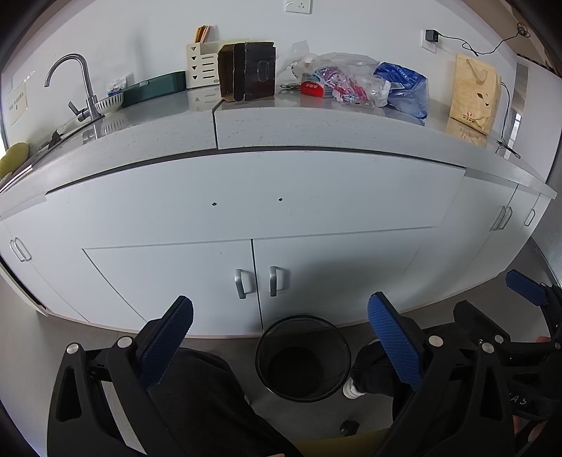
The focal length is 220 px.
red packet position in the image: (x=313, y=89)
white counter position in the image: (x=316, y=123)
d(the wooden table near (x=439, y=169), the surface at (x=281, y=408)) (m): Wooden table not found.
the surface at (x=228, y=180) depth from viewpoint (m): 0.276
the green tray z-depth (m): 0.507
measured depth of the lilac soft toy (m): Not in frame.
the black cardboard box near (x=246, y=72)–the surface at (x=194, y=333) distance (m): 0.796
